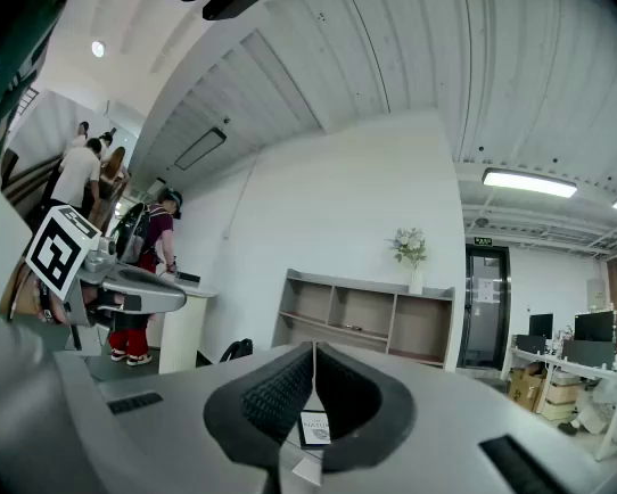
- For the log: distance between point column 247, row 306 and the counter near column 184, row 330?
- 0.54m
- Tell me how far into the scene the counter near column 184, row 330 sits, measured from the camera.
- 1.07m
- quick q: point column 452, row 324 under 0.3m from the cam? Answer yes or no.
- no
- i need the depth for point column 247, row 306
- 1.32m
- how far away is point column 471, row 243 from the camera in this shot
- 2.17m
